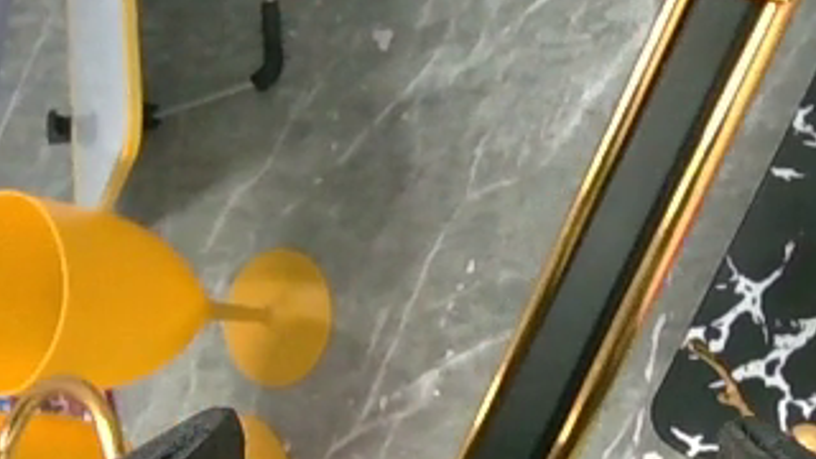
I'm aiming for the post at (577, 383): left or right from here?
Right
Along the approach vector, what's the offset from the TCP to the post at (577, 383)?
0.2 inches
